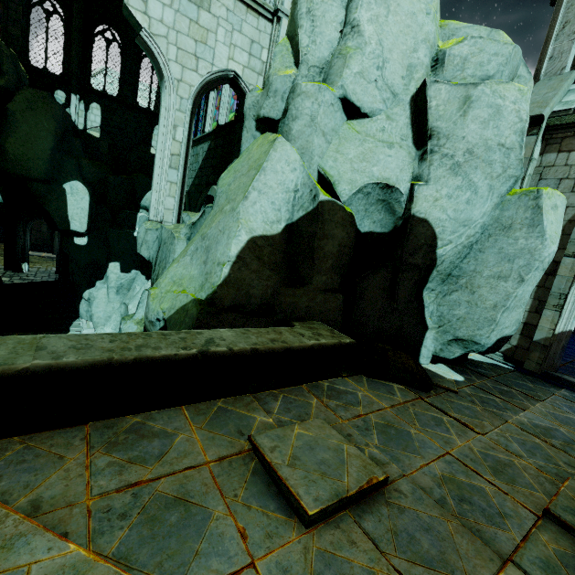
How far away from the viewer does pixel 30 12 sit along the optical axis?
17.5 metres

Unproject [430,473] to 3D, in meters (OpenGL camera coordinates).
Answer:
(1.58, -2.06, -3.24)

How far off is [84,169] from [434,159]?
20.8m

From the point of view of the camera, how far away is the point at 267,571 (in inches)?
78.6

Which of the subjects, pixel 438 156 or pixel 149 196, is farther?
pixel 149 196

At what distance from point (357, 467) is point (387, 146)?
5.47 metres

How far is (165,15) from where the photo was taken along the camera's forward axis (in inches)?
317

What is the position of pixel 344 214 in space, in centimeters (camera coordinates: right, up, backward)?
(108, 140, -557)

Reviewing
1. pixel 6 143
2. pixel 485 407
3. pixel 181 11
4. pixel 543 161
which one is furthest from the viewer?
pixel 6 143

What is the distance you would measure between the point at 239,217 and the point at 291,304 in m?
1.84

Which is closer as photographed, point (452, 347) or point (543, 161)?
point (452, 347)

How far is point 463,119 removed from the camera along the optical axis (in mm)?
5197

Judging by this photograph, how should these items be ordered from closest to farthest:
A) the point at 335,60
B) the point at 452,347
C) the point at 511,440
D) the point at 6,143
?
the point at 511,440
the point at 335,60
the point at 452,347
the point at 6,143

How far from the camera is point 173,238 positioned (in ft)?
24.4

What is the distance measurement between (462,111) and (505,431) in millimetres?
5357

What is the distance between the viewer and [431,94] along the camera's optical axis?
537cm

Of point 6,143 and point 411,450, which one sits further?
point 6,143

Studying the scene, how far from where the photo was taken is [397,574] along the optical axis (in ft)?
7.02

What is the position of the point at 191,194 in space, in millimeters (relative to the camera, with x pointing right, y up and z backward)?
(-5300, 5151, -16119)

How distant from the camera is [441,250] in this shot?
572cm

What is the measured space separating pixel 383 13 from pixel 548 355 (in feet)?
27.5

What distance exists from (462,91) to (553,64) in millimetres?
5252

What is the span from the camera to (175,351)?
328cm
